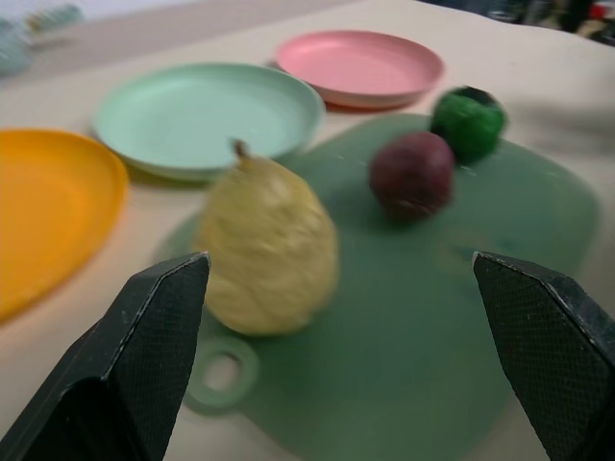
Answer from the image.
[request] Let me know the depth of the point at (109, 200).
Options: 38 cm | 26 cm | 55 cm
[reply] 26 cm
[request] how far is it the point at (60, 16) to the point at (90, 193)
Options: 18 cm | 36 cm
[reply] 36 cm
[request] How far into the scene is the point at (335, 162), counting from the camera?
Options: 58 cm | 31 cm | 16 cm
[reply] 31 cm
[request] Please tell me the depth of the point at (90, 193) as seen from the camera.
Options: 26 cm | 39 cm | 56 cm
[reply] 26 cm
